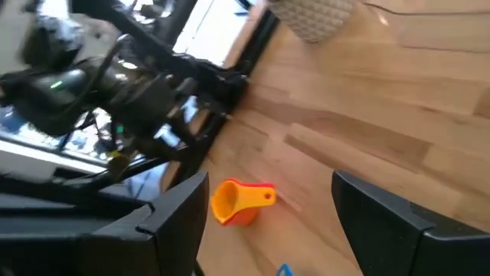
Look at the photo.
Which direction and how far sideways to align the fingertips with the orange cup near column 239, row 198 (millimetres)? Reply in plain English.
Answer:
The sideways correction needed to align the end effector with the orange cup near column 239, row 198 is 29 mm to the left.
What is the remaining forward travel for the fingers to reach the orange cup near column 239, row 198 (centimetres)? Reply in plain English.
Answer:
The forward distance from the fingertips along the tool axis to the orange cup near column 239, row 198 is 26.0 cm.
